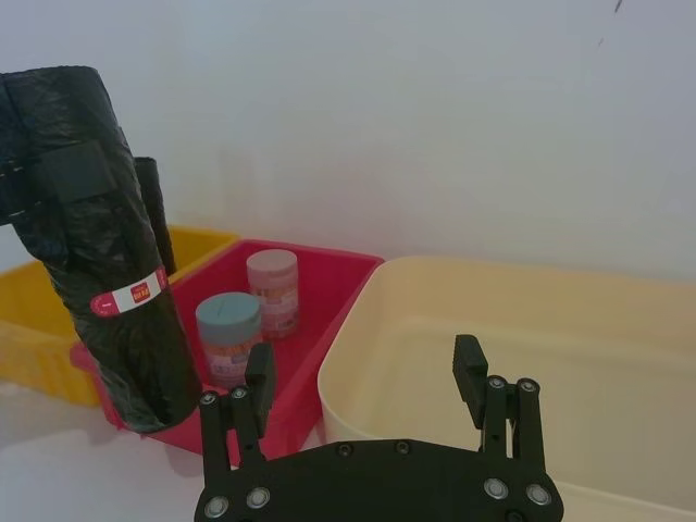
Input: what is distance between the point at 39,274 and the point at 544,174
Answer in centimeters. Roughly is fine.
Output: About 52 cm
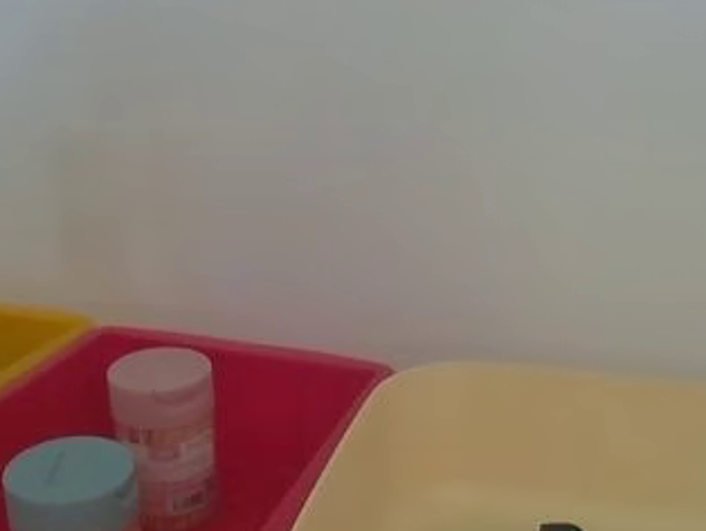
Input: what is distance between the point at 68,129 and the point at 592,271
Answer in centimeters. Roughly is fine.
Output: About 31 cm
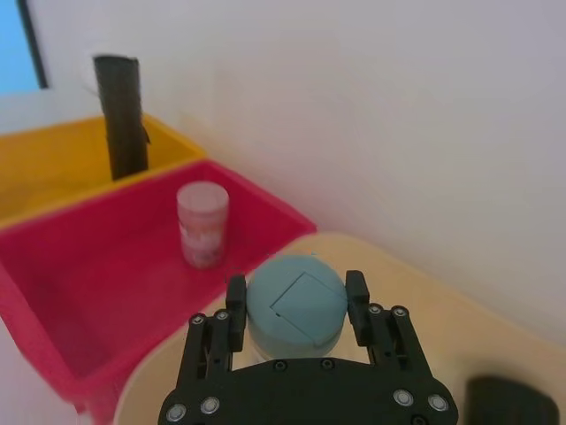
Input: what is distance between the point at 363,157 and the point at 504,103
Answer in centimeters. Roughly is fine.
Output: About 13 cm
